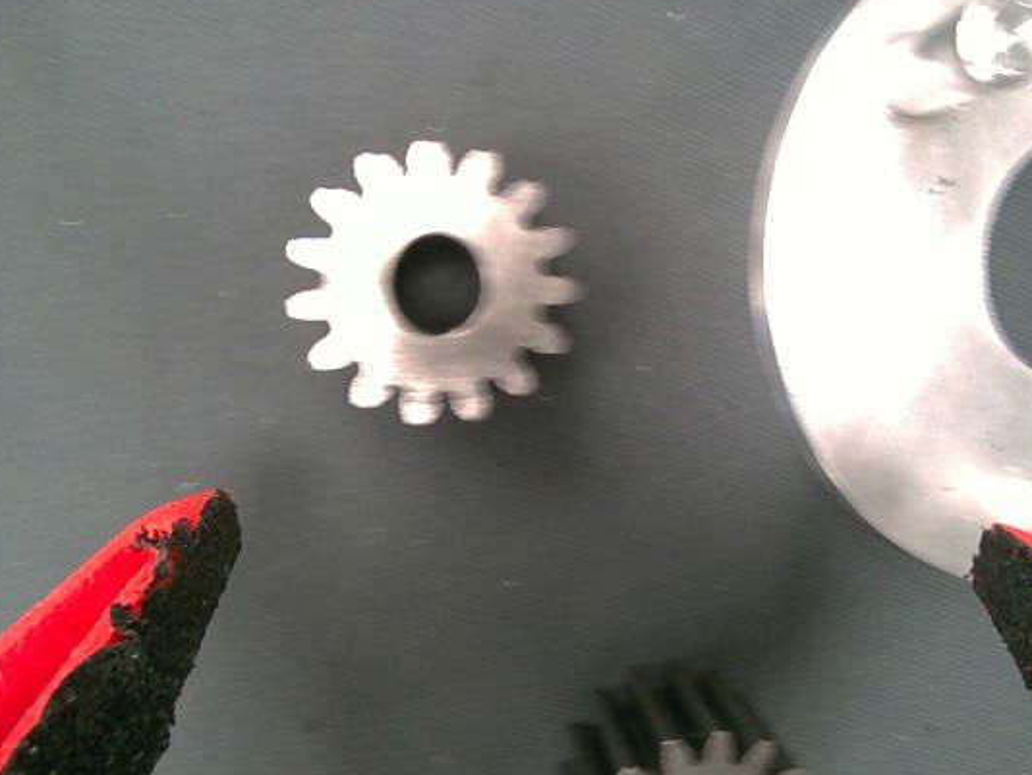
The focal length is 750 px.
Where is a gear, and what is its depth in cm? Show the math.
Pixel: (431, 200)
Edges: (433, 142), (433, 420)
Apparent span = 420 - 142 = 278 px
Real span ≈ 4.2 cm
Depth = focal length * real span / apparent span = 750 * 4.2 / 278 = 11.3 cm
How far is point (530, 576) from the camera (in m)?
0.142
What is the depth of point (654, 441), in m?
0.143
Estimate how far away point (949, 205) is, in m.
0.140
